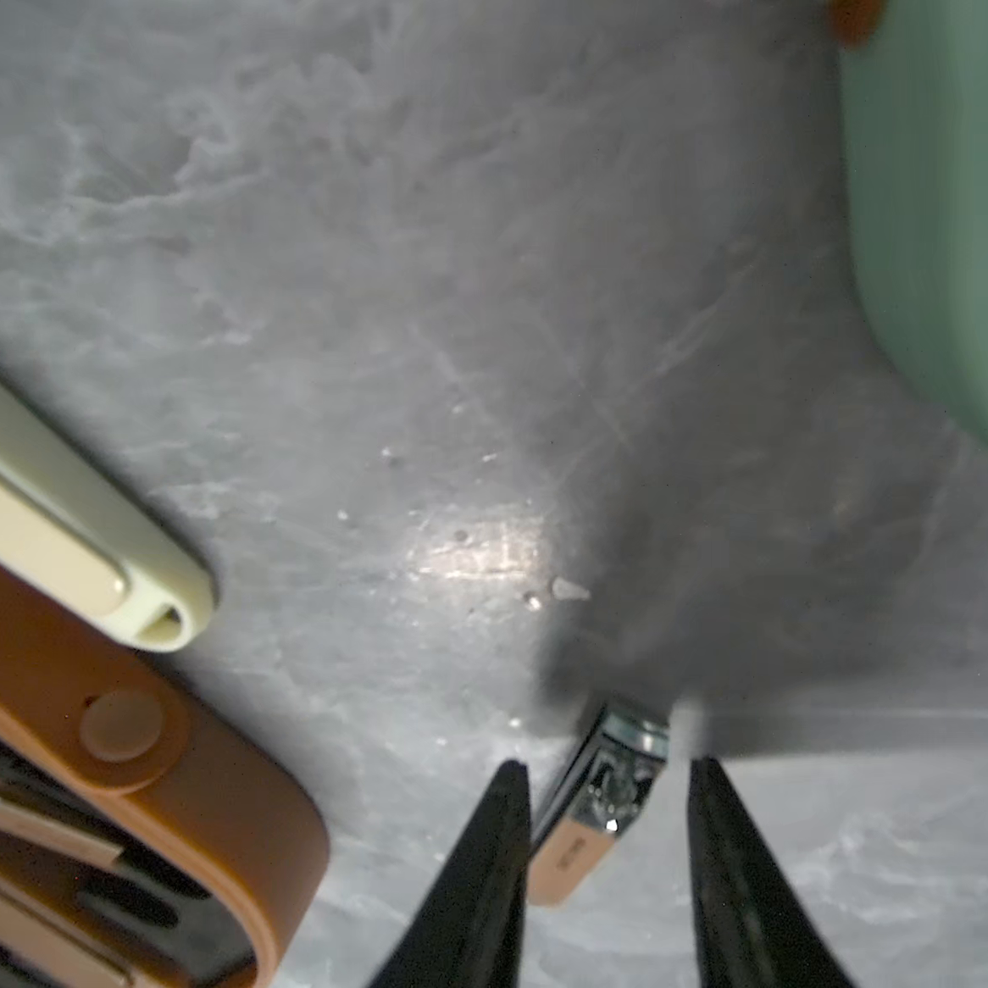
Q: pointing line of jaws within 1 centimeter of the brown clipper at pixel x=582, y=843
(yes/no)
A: No
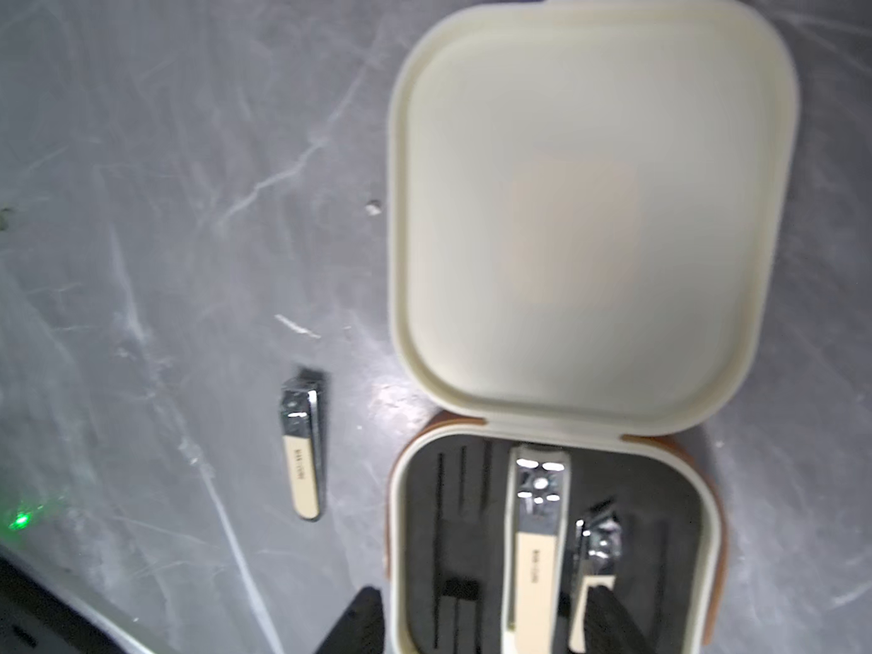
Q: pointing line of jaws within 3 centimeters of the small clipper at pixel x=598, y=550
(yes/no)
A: No
